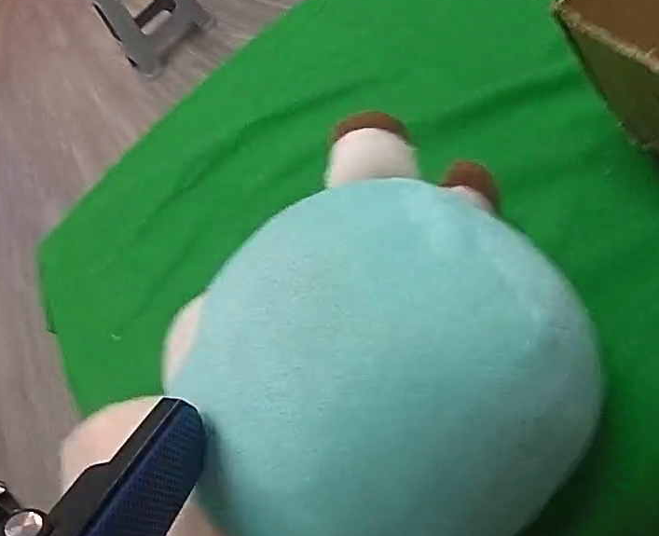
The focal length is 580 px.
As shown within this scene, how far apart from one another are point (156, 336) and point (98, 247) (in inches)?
4.18

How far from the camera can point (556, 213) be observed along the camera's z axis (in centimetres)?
19.4

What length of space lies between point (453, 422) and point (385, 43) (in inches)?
9.92

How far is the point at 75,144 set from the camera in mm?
1963

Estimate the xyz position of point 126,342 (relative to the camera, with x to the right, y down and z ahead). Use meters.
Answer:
(-0.104, 0.038, 0.278)

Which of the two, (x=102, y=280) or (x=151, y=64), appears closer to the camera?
(x=102, y=280)

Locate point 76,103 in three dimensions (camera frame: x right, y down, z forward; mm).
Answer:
(-1090, -656, 2176)

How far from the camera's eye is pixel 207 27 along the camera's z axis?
1947mm

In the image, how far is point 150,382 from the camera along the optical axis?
254mm

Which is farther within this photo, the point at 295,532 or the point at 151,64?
the point at 151,64

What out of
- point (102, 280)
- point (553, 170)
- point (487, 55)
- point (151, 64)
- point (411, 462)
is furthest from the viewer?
point (151, 64)

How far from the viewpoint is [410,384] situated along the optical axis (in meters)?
0.106

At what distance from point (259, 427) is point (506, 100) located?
0.187 metres

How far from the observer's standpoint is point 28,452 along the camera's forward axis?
127.0 cm

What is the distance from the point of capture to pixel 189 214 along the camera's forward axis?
0.306 m

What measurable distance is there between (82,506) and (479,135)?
207 millimetres

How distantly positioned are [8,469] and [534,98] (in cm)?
154.5

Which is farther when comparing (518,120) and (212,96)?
(212,96)

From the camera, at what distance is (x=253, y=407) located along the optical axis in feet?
0.373

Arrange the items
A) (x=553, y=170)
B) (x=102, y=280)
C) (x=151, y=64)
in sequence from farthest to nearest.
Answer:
(x=151, y=64) > (x=102, y=280) > (x=553, y=170)

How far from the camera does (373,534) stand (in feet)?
0.357

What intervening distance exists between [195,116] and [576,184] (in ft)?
0.843

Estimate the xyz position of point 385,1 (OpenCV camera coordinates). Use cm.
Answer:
(3.0, -16.7, 33.0)
